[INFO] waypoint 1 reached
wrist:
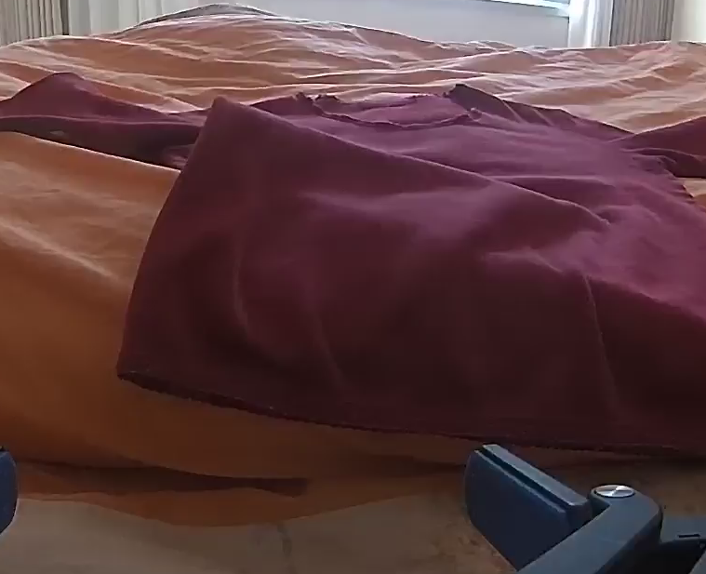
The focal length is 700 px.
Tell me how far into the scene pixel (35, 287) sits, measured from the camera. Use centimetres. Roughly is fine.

approx. 31 centimetres

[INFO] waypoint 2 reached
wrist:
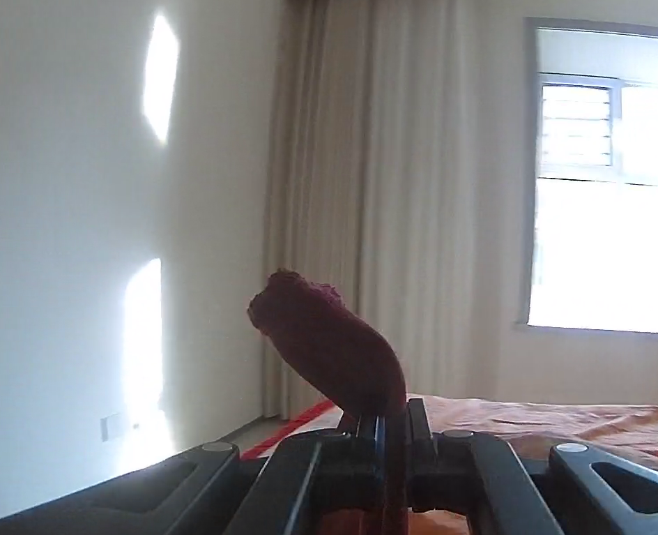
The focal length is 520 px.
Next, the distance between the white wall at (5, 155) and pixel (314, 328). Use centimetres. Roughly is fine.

approx. 158 centimetres

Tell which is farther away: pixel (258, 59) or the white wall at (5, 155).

pixel (258, 59)

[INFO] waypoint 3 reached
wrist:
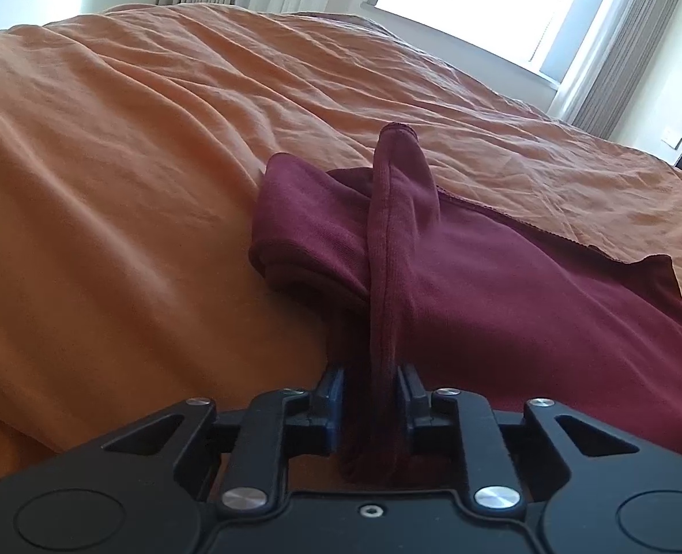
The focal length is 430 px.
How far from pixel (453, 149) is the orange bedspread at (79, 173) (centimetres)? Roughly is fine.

approx. 41 centimetres

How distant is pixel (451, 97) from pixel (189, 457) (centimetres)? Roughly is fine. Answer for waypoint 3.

approx. 72 centimetres

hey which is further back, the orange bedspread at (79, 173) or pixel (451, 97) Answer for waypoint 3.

pixel (451, 97)

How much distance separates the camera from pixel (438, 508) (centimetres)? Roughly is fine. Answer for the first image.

approx. 31 centimetres

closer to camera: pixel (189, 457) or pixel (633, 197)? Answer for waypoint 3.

pixel (189, 457)

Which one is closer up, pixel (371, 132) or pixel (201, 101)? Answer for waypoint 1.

pixel (371, 132)

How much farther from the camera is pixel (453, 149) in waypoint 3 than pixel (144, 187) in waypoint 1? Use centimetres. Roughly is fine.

11 centimetres

